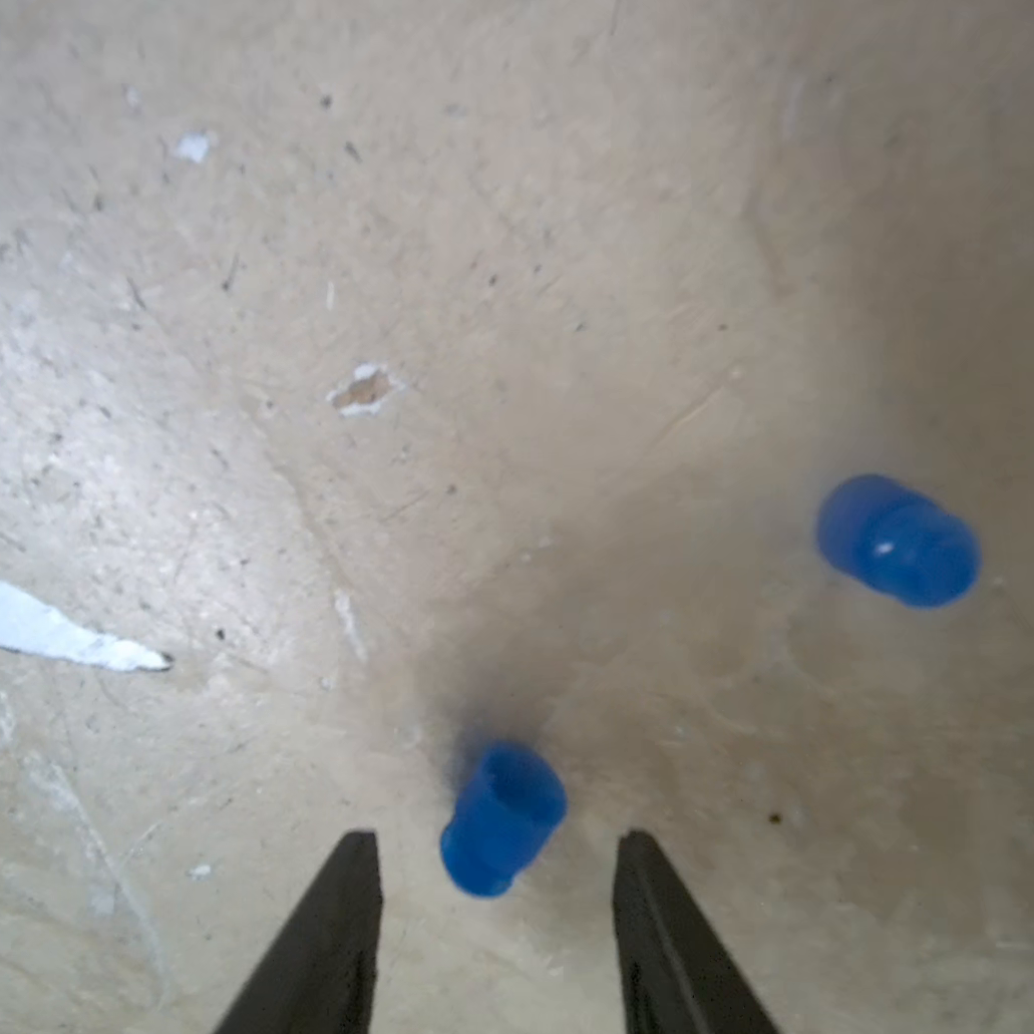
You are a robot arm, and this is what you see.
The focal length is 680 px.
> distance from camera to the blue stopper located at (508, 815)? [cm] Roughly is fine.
11 cm
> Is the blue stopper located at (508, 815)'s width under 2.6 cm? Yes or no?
yes
